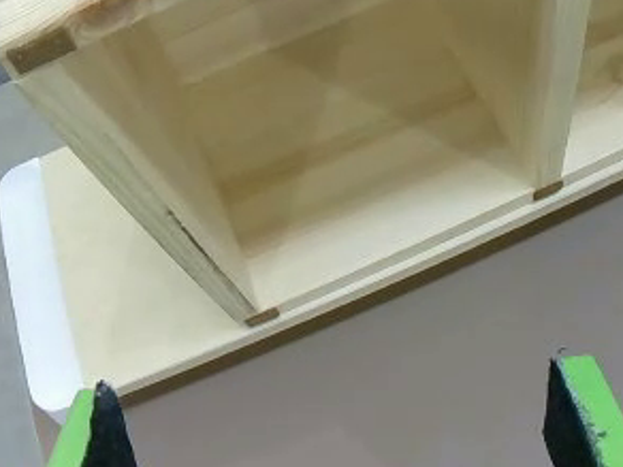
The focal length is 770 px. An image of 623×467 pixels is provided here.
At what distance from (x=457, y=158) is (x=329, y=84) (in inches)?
4.05

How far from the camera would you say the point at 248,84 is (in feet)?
1.72

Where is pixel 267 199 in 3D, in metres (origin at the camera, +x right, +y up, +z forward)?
(-0.028, 0.021, 0.487)

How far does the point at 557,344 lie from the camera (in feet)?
1.57

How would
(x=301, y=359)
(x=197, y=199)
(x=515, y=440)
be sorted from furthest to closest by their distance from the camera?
(x=301, y=359)
(x=515, y=440)
(x=197, y=199)

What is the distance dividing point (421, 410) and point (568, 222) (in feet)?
0.53

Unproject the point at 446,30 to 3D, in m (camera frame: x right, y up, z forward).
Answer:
(0.091, 0.137, 0.507)

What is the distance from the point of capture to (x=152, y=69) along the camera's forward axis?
1.337 feet

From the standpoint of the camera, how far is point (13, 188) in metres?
0.55

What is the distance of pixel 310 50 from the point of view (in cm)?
52.4

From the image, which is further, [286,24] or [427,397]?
[286,24]

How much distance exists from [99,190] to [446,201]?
0.25 m

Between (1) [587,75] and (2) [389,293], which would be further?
(2) [389,293]

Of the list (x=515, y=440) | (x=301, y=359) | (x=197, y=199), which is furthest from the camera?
(x=301, y=359)

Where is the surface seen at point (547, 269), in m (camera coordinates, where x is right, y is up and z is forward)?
(0.157, -0.026, 0.500)

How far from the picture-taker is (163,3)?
0.22 meters

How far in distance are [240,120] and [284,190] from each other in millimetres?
63

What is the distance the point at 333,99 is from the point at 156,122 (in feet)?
0.58

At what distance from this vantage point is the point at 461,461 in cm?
46.4

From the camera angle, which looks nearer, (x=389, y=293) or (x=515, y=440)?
(x=515, y=440)

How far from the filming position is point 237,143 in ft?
1.66

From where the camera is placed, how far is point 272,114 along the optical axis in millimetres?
510

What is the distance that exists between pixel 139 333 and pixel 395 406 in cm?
17.0
